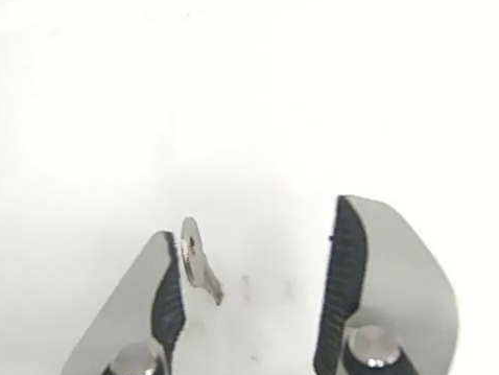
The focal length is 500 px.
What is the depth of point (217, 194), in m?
0.154
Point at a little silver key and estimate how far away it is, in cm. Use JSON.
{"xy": [198, 264], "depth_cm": 15.2}
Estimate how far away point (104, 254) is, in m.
0.147
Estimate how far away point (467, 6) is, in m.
0.173
